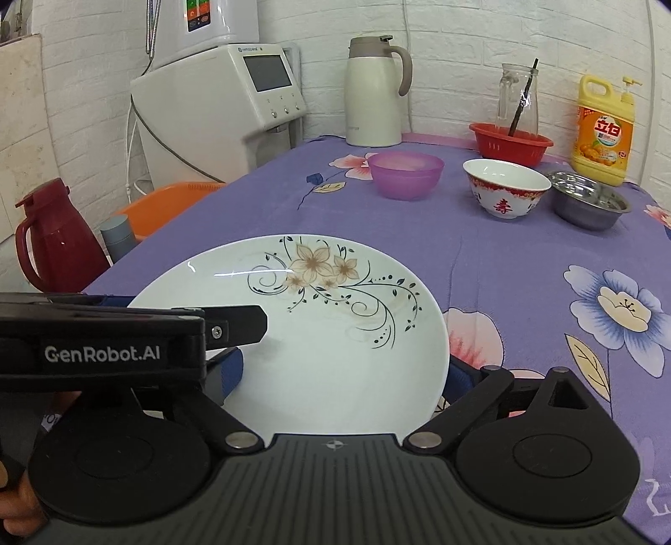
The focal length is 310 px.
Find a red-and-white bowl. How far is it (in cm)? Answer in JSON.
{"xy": [508, 190], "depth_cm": 28.2}
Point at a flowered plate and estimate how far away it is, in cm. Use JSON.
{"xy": [352, 354], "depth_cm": 15.0}
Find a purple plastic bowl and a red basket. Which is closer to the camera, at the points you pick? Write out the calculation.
Purple plastic bowl: at (401, 175), depth ≈ 34.8 cm
Red basket: at (525, 148), depth ≈ 46.8 cm
Comparison: 34.8 < 46.8
Closer: purple plastic bowl
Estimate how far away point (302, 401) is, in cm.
13.3
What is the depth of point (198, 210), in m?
0.401
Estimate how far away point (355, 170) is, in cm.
48.6
